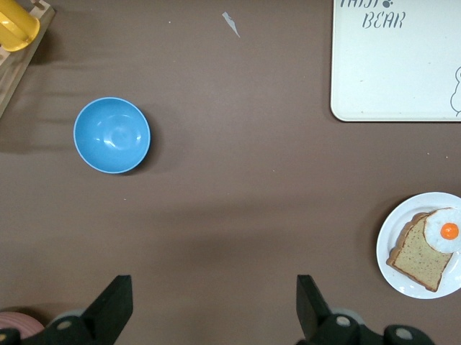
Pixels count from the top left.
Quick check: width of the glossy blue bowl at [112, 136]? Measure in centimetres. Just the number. 13.3
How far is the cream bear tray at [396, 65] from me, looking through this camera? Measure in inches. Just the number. 21.4
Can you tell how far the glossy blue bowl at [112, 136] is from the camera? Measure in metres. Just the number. 0.528
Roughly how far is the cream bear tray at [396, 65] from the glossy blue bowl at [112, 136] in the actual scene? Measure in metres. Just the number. 0.569
